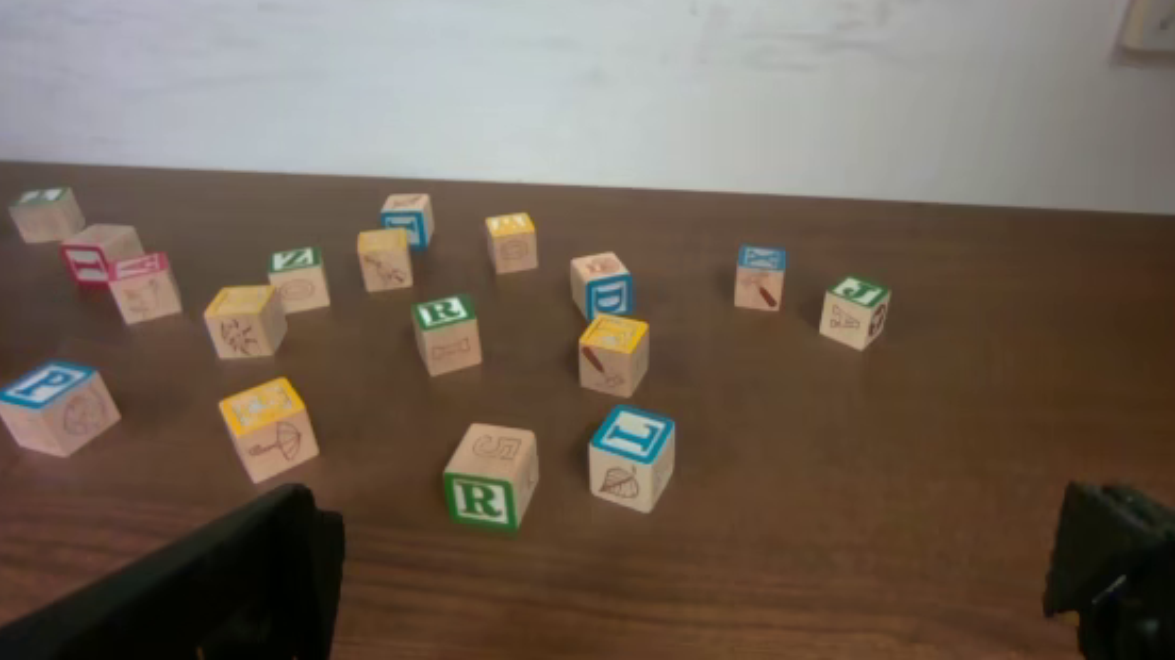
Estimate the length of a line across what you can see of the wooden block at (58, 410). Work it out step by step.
Actual size ≈ 4.2 cm
Endpoints: (35, 371), (80, 446)
Size in pixels = √((80 - 35)² + (446 - 371)²) = 87 px
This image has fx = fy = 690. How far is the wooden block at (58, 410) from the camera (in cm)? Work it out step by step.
Depth = focal length · actual size / size in pixels = 690 · 4.2 / 87 = 33.3 cm
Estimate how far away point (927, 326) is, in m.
0.446
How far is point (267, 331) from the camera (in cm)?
39.6
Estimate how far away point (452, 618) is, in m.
0.261
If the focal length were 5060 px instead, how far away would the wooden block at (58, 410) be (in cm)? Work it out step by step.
Depth = focal length · actual size / size in pixels = 5060 · 4.2 / 87 = 244.3 cm
